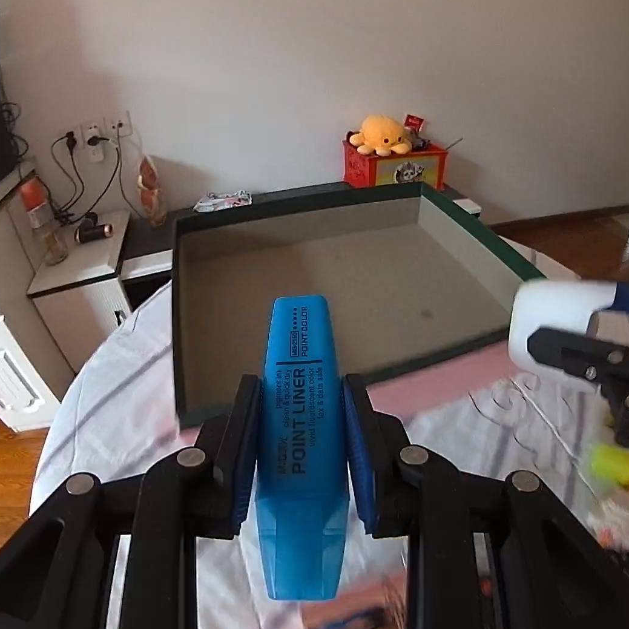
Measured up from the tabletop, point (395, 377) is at 0.05 meters.
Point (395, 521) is 0.14 meters above the tabletop.
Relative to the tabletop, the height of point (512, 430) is 0.00 meters.
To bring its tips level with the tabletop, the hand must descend 0.10 meters.
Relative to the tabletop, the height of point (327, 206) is 0.04 meters.
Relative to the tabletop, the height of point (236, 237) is 0.02 meters.
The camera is 0.21 meters above the tabletop.
